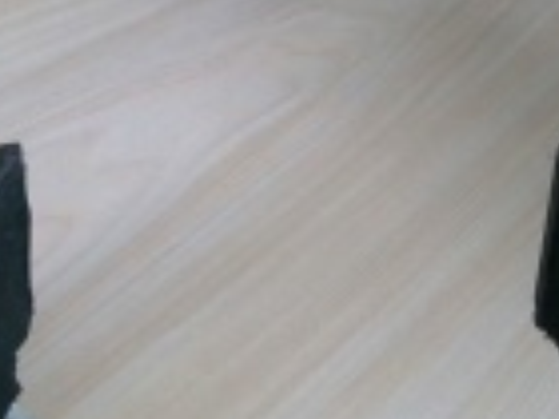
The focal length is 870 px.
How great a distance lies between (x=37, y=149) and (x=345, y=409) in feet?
0.437

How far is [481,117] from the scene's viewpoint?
37.9 centimetres

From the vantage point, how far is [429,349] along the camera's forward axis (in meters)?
0.312

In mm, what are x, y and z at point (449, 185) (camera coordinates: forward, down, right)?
(352, -10, 67)

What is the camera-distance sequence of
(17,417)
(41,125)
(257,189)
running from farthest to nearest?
(257,189)
(41,125)
(17,417)

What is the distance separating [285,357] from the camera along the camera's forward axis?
289 mm

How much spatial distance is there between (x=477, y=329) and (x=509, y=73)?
0.436 feet

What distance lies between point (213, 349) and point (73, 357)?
0.045m

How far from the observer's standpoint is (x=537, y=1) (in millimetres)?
434

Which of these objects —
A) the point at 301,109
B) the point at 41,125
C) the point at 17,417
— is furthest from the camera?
the point at 301,109

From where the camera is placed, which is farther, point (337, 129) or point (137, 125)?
point (337, 129)

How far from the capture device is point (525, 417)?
1.032 feet

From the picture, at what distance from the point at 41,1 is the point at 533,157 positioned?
0.703 ft

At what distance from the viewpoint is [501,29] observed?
16.27 inches

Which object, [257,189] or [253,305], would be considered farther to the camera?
[257,189]

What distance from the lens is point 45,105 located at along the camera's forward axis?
0.978ft

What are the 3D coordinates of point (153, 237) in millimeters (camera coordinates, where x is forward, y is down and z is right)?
(290, 9, -43)

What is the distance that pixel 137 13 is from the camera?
333 mm

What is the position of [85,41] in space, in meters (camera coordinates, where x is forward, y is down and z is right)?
(0.318, -0.063, -0.073)

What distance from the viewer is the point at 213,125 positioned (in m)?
0.322

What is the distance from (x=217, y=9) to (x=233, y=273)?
0.117 metres

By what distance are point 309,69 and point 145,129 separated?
8.0cm

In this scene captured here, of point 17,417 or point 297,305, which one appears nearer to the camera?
point 17,417
